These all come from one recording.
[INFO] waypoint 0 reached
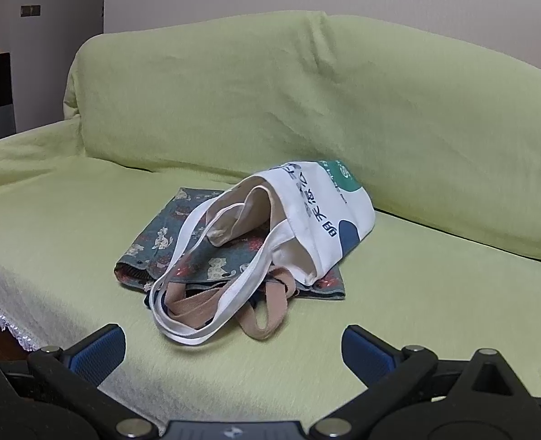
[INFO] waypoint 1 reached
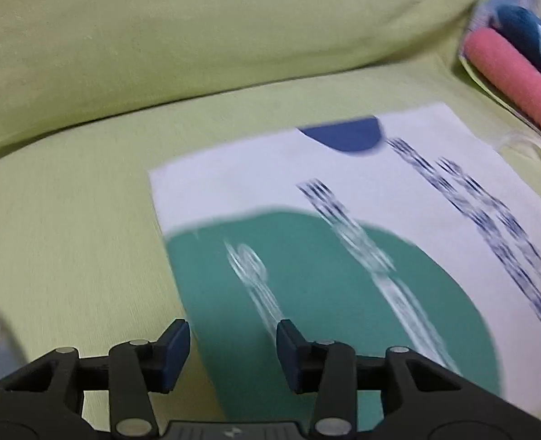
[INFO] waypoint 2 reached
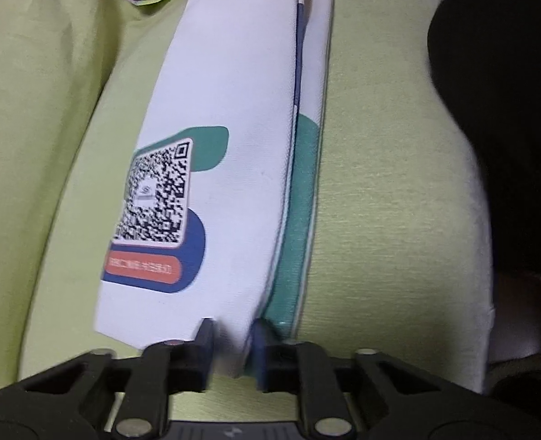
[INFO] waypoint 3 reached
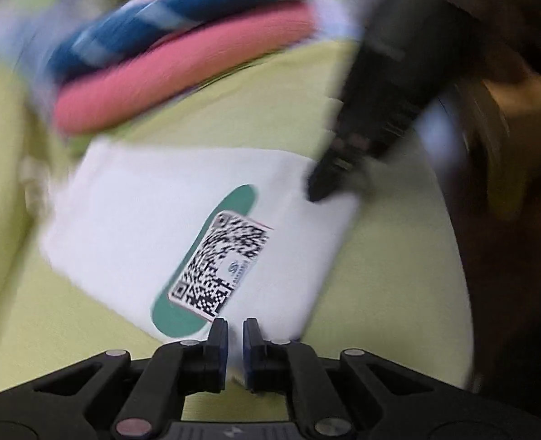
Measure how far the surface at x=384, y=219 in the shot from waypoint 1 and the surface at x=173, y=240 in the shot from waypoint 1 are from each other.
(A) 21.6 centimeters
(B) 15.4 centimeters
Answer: B
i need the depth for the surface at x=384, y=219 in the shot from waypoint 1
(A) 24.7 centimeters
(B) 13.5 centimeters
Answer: A
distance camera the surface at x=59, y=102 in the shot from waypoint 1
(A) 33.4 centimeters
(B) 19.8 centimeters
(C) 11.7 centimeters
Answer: A
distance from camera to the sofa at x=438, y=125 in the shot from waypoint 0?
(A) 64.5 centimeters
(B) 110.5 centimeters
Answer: A
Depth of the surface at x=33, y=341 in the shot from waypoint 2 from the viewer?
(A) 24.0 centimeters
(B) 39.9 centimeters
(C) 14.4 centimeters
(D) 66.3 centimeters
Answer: B
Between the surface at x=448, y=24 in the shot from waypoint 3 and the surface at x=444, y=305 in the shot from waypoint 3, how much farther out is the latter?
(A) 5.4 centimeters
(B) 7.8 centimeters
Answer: A
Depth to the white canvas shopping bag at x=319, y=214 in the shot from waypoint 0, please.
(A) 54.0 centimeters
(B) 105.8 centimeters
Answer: A
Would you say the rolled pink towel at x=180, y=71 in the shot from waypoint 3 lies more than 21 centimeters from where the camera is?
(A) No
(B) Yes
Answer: B
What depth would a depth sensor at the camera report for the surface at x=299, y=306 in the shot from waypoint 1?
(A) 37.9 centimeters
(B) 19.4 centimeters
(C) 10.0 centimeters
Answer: B
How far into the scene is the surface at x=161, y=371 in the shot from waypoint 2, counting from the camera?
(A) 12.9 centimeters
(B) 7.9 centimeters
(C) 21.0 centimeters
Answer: B
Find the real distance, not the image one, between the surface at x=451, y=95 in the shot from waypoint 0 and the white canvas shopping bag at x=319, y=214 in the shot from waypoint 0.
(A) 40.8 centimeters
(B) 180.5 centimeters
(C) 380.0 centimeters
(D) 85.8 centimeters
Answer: A
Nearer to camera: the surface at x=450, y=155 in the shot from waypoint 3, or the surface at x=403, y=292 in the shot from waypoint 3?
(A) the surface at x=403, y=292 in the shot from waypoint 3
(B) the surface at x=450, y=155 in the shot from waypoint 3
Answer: A
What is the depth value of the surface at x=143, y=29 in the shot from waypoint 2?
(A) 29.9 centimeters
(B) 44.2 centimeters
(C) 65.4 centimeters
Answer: C
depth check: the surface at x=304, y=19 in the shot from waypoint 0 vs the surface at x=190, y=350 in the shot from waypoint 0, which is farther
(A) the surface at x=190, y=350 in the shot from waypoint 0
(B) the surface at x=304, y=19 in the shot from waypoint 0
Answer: B
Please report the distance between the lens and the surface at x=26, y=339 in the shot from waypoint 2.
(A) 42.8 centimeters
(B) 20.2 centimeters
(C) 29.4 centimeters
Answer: A
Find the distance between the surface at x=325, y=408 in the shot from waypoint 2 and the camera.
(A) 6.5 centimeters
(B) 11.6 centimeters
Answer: A
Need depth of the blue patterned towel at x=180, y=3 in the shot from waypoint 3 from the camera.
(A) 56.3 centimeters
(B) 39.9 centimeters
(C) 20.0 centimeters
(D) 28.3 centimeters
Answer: B
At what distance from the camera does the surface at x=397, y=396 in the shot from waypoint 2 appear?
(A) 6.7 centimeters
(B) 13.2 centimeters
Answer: A
